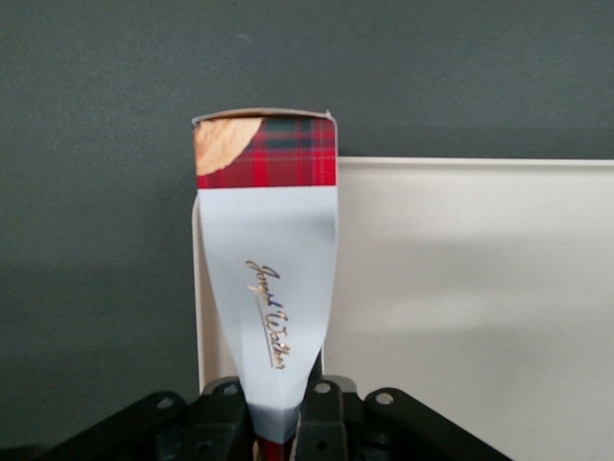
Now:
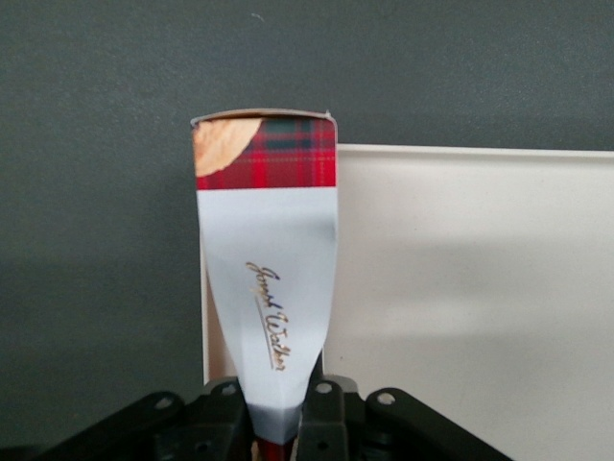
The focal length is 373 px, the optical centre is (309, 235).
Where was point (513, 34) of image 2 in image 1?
[485, 50]
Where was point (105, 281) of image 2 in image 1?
[104, 288]
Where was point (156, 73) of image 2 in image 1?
[150, 92]
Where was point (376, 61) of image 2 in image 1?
[357, 78]
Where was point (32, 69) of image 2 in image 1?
[32, 90]
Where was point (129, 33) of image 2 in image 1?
[123, 54]
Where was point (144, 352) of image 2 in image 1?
[142, 355]
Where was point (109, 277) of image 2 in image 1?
[108, 284]
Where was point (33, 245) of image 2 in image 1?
[35, 255]
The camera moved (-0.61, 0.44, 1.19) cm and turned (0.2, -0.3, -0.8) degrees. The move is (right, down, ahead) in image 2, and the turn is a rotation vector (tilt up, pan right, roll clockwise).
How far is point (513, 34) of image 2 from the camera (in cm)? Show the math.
In image 1: (485, 50)
Lens distortion: small
Without the rotation = (485, 50) rotated by (-0.2, 0.3, 0.8) degrees = (490, 54)
Parallax in x = 490 − 513 = -23 px
Pixels from centre = 490 − 309 = 181 px
Depth = (focal length × move right − pixels from centre × move ahead) ÷ parallax = (373 × (-0.61) − 181 × 1.19) ÷ (-23) = (-227.53 − 215.39) ÷ (-23) = -442.92 ÷ (-23) = 19.3 cm
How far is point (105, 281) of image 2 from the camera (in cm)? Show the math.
In image 1: (104, 288)
Lens distortion: small
Without the rotation = (104, 288) rotated by (-0.2, 0.3, 0.8) degrees = (106, 286)
Parallax in y = 286 − 281 = 5 px, too small to triangulate
Depth by eye ≈ 19.7 cm
